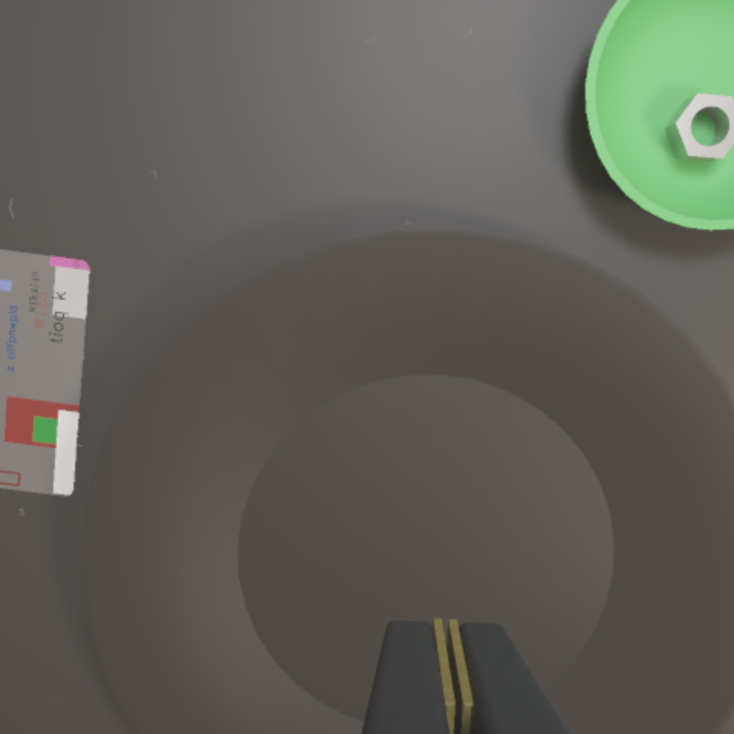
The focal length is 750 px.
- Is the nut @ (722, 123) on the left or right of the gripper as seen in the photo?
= right
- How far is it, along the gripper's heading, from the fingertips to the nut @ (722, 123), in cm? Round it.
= 16
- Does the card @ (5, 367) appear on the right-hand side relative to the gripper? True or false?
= False
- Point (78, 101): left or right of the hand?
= left
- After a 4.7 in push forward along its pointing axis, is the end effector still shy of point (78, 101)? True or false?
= True
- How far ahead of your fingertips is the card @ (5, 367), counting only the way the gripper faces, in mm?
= 171
